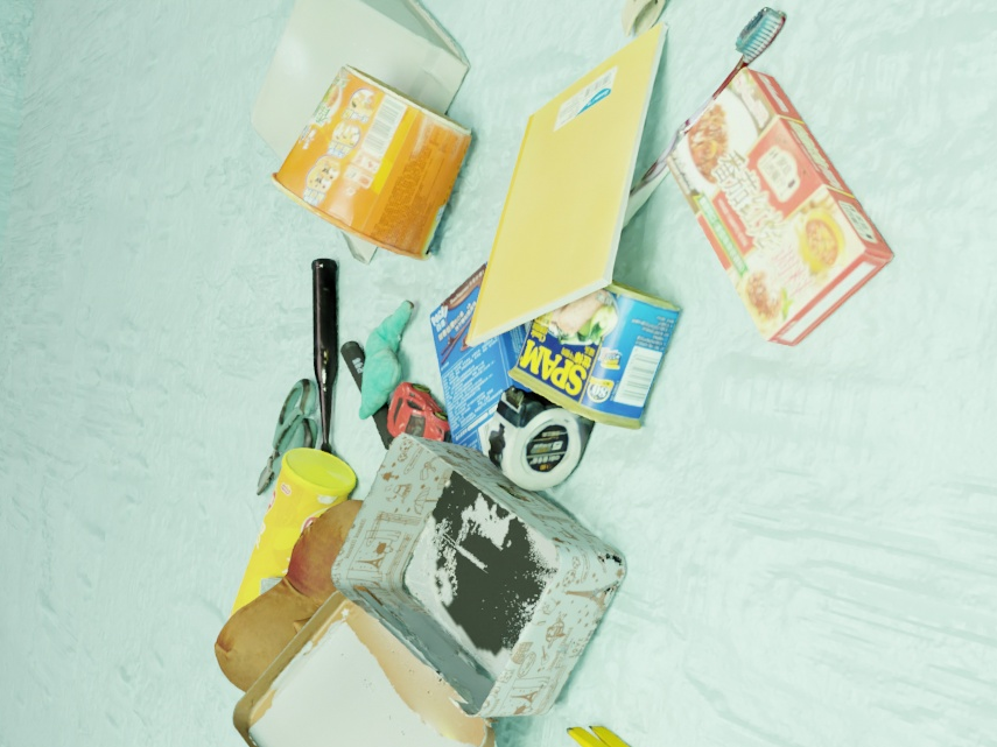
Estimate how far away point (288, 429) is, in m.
1.118
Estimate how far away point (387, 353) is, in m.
0.928
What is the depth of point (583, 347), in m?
0.671
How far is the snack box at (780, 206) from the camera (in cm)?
60.7
